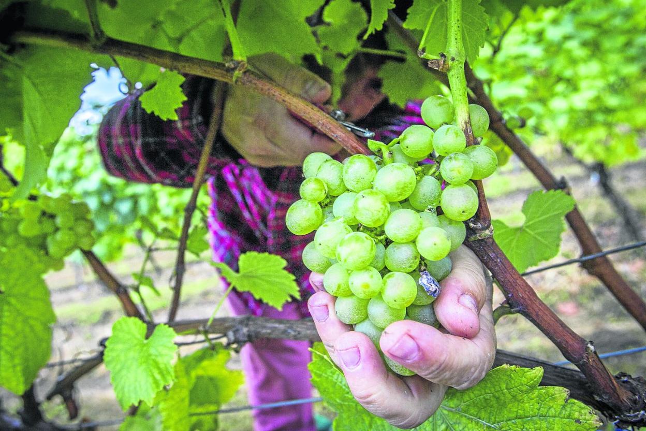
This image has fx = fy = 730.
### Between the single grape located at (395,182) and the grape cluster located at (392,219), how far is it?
1.7 cm

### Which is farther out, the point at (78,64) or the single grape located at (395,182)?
the point at (78,64)

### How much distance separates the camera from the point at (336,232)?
32.0 cm

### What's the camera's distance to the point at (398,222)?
31.2 cm

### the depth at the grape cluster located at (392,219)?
31.5 cm

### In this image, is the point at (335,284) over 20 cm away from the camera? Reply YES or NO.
YES

